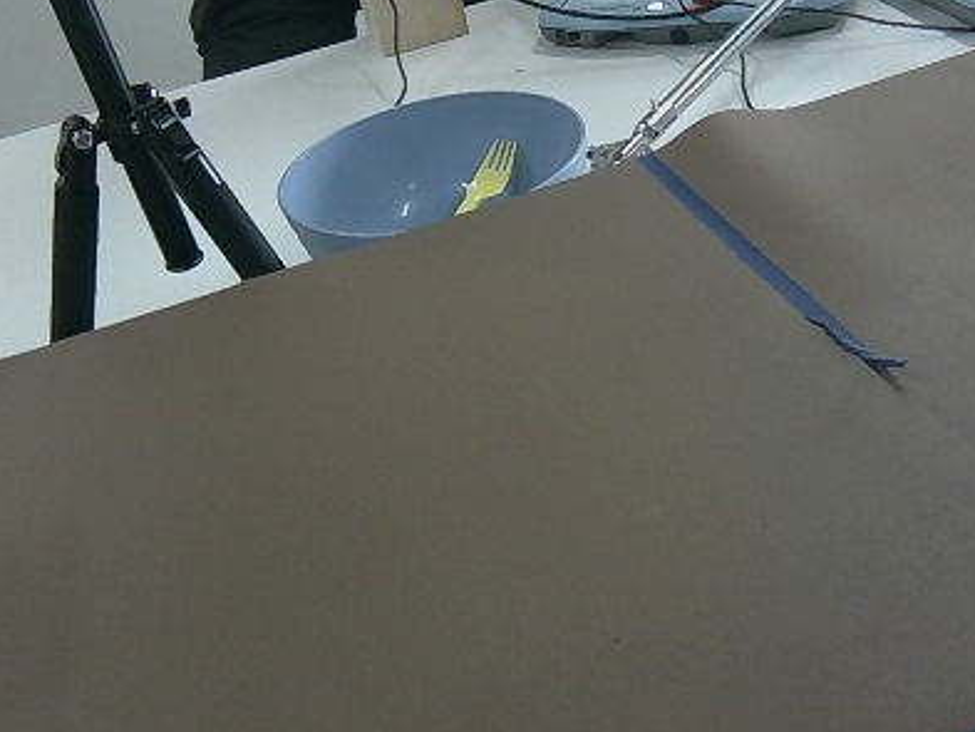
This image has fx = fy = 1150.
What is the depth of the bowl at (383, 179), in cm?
72.0
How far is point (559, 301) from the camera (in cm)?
53.9
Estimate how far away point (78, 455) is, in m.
0.503
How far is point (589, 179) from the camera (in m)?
0.634
